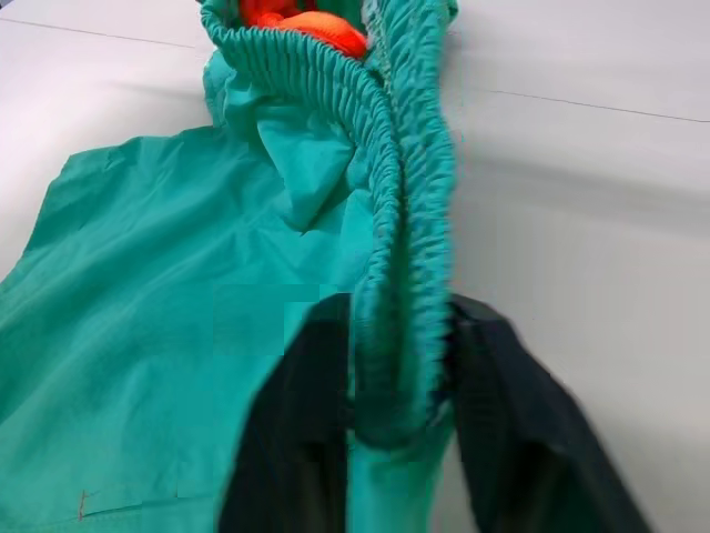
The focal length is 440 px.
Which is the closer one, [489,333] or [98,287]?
[489,333]

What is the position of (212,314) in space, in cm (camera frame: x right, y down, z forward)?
(-5.8, 2.0, 18.3)

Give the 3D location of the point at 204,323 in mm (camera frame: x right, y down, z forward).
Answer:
(-61, 23, 181)

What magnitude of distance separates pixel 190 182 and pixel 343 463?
0.203 metres

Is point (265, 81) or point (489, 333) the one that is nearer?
point (489, 333)

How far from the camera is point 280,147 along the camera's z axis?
20.7cm

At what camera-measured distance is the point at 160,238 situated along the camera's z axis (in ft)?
0.704

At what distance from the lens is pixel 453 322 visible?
78mm

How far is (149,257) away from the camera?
0.211m

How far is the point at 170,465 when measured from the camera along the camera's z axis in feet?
0.495

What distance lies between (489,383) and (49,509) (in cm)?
16.2

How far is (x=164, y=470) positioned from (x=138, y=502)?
0.012 m

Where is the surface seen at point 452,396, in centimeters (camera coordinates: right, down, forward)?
(1.8, 2.3, 7.8)

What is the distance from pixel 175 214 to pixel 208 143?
5.4cm

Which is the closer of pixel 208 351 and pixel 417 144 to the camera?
pixel 417 144

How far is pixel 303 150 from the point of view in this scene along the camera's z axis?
20.0cm

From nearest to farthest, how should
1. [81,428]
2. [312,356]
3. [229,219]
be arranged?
[312,356], [81,428], [229,219]

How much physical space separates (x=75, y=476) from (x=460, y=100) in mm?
259

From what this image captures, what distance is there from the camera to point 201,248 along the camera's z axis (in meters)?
0.209

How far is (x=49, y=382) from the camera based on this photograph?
0.174 metres

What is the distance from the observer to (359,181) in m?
0.173

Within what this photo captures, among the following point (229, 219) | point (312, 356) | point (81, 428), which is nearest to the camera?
point (312, 356)

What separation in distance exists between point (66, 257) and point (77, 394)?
8.4 centimetres
